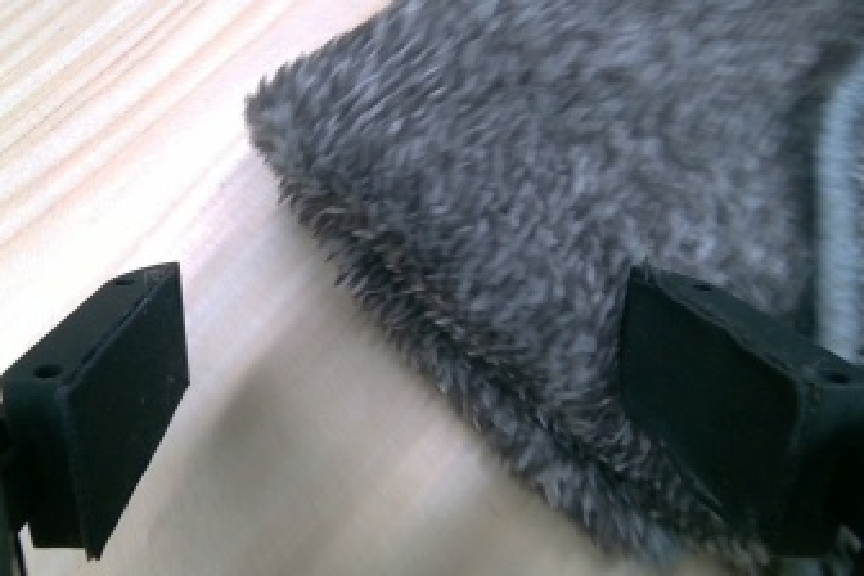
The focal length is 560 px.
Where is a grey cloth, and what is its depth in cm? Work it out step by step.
Pixel: (546, 132)
Endpoints: (254, 143), (810, 272)
Apparent size = sqrt((810 - 254)^2 + (272 - 143)^2) = 571 px
Actual size ≈ 9.9 cm
Distance from the camera = focal length * actual size / apparent size = 560 * 9.9 / 571 = 9.7 cm
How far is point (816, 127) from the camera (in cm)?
10.4
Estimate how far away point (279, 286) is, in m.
0.124
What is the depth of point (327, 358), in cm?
11.8
